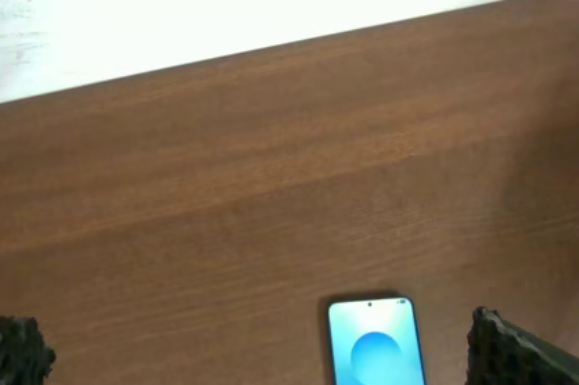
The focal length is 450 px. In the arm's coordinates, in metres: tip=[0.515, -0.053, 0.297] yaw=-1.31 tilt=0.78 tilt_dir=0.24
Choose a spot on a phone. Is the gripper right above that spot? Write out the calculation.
Phone: pixel (374, 333)
Going straight down, the gripper lands at: (252, 333)
Error right in the image ≈ 0.104 m
Error up in the image ≈ 0.000 m
Image right, in the arm's axes = (cos(yaw), sin(yaw)) = (cos(-1.31), sin(-1.31)) = (0.258, -0.966)
Image up, in the arm's axes = (-sin(yaw), cos(yaw)) = (0.966, 0.258)
Move = error right × image right + error up × image up = 0.104 × (0.258, -0.966) + 0.000 × (0.966, 0.258) = (0.027, -0.100) m
New position = tip + move = (0.515, -0.053) + (0.027, -0.100) = (0.542, -0.153) m
Length of the move = √(0.027² + (-0.100)²) = 0.104 m
Lined up (within 0.02 m)? 0.104 ≥ 0.02, so no
